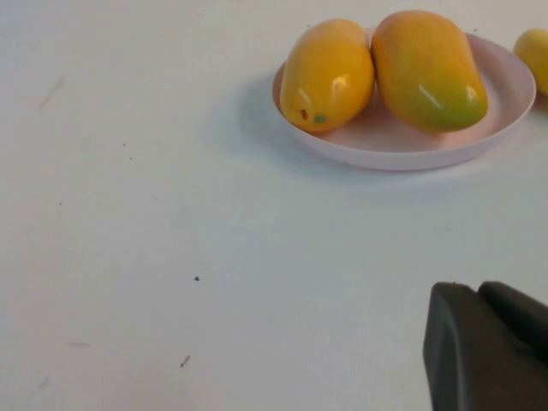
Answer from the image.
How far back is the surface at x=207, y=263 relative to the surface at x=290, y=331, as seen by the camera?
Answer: roughly 4cm
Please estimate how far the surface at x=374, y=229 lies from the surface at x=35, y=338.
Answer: roughly 19cm
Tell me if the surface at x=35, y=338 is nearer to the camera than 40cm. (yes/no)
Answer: yes
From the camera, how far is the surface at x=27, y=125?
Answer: roughly 42cm
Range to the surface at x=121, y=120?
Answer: roughly 42cm
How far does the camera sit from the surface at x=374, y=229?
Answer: roughly 30cm
